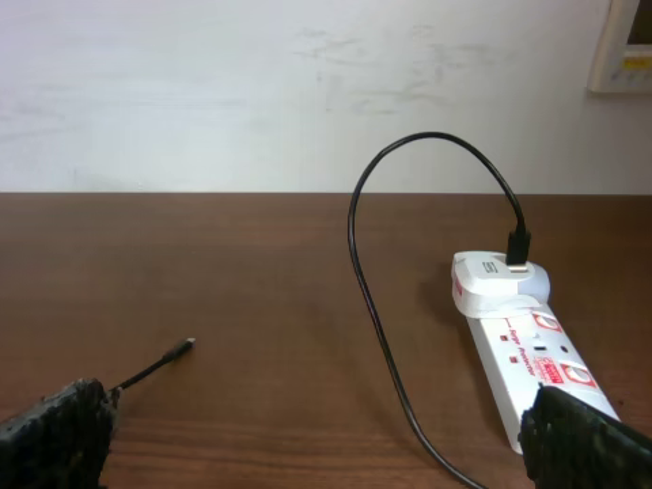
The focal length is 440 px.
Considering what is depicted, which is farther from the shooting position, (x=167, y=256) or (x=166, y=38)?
(x=166, y=38)

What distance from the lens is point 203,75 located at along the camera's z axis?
55.0cm

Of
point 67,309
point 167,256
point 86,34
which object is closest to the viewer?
point 67,309

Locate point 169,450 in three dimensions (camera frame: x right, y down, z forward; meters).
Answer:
(-0.099, 0.130, 0.276)

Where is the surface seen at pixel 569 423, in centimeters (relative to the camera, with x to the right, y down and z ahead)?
(4.4, 3.3, 8.0)

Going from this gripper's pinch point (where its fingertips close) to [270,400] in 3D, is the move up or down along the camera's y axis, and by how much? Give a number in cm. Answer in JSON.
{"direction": "down", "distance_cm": 7.5}

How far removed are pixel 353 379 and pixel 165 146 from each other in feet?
1.41

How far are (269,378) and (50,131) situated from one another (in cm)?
49.1

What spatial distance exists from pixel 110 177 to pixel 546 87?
594 mm

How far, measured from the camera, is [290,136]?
0.59m

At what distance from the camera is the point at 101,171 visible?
618 millimetres

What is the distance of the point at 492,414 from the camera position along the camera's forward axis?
30.1 cm

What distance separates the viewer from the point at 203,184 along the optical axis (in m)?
0.62

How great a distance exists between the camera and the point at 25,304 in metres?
0.41

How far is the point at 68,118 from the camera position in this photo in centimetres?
58.0

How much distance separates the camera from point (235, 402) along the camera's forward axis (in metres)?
0.31

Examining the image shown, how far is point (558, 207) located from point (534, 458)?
564 mm

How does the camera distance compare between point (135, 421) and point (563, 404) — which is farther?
point (135, 421)

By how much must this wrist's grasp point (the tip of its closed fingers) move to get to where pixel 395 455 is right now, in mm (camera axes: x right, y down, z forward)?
(45, 97, 179)

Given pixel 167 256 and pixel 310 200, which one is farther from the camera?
pixel 310 200

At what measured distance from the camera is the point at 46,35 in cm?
53.0

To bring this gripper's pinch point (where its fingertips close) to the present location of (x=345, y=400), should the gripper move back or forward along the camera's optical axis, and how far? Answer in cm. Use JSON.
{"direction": "forward", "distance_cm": 21.7}

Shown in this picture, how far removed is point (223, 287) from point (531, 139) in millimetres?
438

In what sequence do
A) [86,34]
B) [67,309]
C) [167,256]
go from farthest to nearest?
[86,34], [167,256], [67,309]

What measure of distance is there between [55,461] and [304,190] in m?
0.56

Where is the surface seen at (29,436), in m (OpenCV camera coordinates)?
(-0.047, 0.031, 0.069)

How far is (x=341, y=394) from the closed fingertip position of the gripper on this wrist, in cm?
23.2
